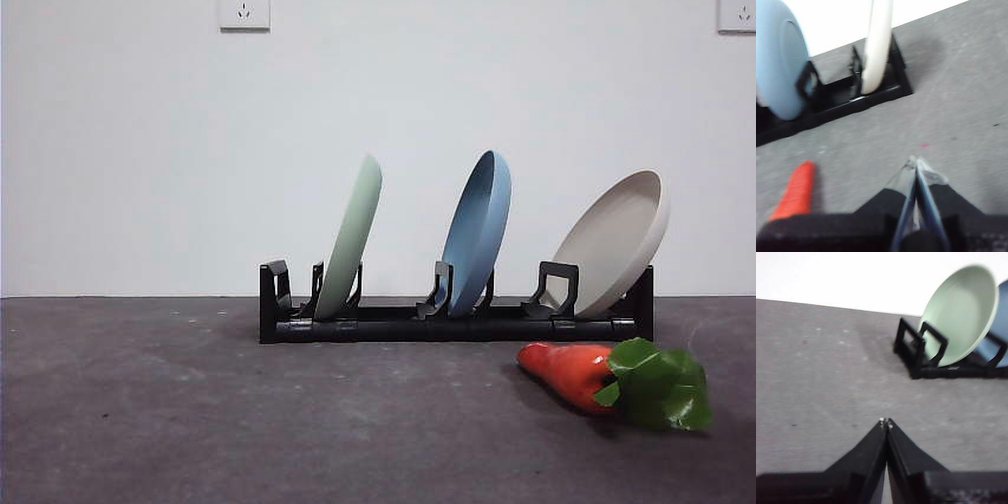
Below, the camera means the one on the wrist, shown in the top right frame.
- Compute the distance between the fingertips and the beige plate at 877,35.
- About 0.251 m.
- My hand camera: how far up or down to the carrot at 796,192 from my aim?
- 0.117 m down.
- Report the distance the carrot at 796,192 lies ahead of the fingertips along the gripper's heading.
- About 0.129 m.
- The carrot at 796,192, relative to the gripper: left side or right side?
- Left.
